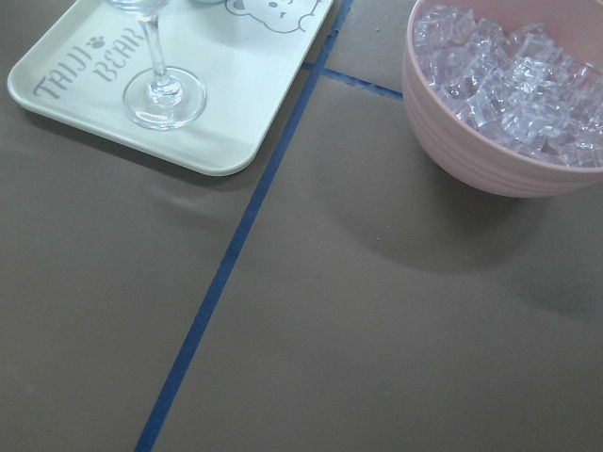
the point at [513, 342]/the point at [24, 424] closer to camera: the point at [24, 424]
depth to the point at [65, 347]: 11.3 inches
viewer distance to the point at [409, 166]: 15.0 inches
